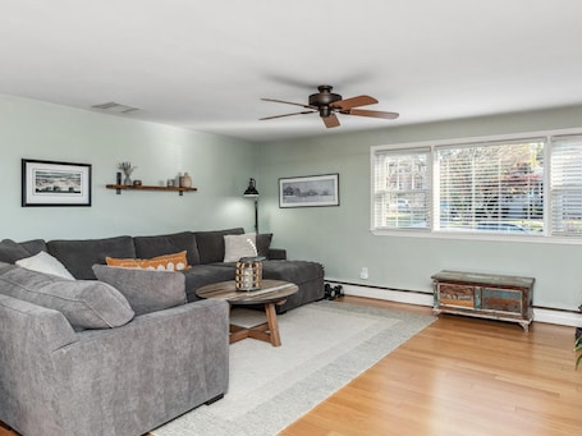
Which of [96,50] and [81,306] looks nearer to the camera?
[81,306]

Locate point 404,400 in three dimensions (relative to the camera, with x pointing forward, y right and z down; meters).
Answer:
(2.62, 0.73, 1.17)

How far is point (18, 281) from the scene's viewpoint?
233 centimetres

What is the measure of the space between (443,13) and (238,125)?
11.2 ft

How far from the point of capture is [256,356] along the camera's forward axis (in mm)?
3437

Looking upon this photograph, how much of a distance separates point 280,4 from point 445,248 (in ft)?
12.2

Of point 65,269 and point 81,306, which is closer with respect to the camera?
point 81,306

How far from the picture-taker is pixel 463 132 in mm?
4781

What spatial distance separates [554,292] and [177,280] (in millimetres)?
3910

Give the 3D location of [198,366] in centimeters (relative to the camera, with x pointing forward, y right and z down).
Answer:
(250, -54, 88)

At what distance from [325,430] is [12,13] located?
2782mm

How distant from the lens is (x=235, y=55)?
2861mm

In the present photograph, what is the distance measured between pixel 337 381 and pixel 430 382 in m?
0.66

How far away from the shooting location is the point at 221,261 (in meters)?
5.51

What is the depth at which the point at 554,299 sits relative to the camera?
4258 millimetres

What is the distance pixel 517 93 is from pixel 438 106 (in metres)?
0.75

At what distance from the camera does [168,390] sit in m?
2.34

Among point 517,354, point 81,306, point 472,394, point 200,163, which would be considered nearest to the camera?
point 81,306

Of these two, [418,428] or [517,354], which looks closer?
[418,428]

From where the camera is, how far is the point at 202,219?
581 centimetres

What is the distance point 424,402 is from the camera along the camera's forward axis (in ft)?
8.51

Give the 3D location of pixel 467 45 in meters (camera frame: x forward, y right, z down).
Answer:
(2.61, 1.12, -1.09)

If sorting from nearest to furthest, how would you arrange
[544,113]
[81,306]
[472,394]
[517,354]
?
[81,306] → [472,394] → [517,354] → [544,113]
